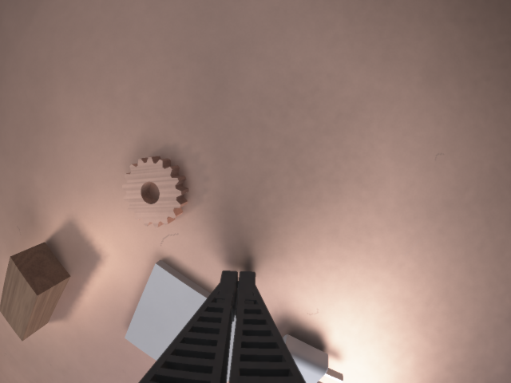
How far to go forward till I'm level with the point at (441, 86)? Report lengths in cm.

1.0 centimetres or so.

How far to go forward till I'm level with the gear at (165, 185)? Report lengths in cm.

1.3 centimetres or so.

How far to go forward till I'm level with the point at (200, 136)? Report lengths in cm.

2.4 centimetres or so.

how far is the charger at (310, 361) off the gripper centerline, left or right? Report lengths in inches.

It comes to 1.5 inches right.

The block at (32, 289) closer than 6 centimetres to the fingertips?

No.

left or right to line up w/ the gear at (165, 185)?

I'd say left.

